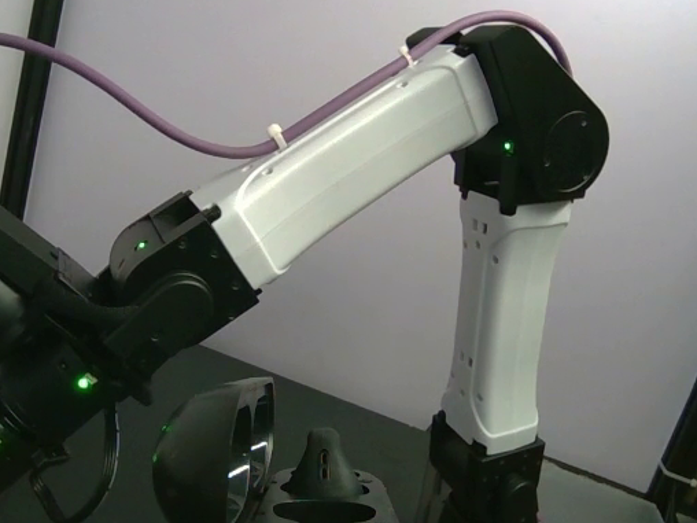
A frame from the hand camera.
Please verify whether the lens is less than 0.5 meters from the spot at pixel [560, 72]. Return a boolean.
True

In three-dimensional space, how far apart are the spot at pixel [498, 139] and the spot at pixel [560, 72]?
Roughly 0.051 meters.

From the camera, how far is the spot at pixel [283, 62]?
Roughly 0.813 meters.

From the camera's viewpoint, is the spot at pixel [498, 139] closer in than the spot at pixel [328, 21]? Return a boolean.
True

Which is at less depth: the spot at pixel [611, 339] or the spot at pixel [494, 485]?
The spot at pixel [494, 485].

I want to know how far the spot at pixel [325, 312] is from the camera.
Roughly 0.845 meters.

